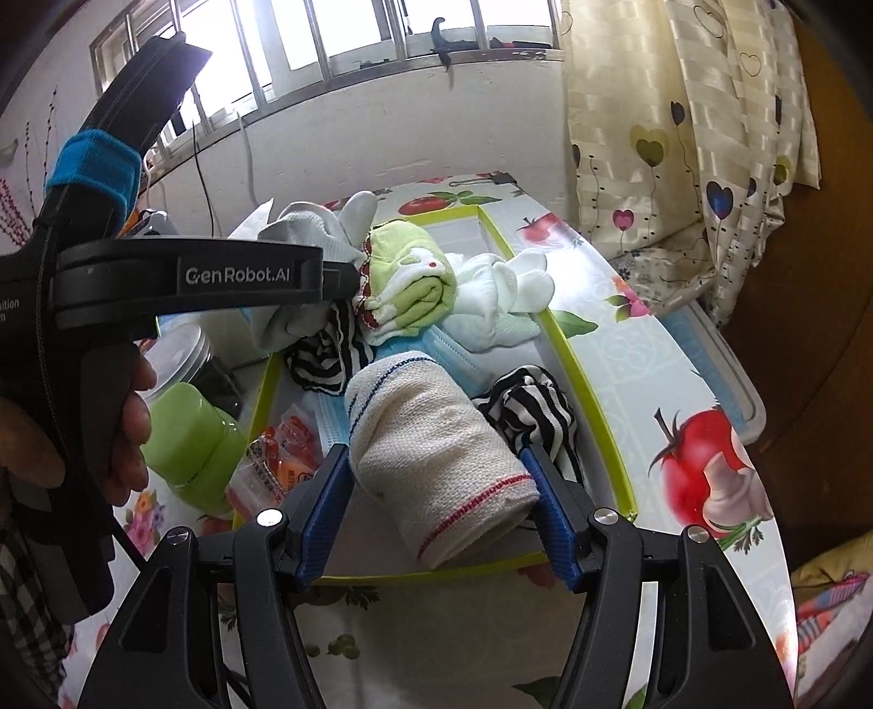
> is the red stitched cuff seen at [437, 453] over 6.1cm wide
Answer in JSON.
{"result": false}
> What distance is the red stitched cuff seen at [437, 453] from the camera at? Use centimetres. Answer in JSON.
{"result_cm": 9.5}
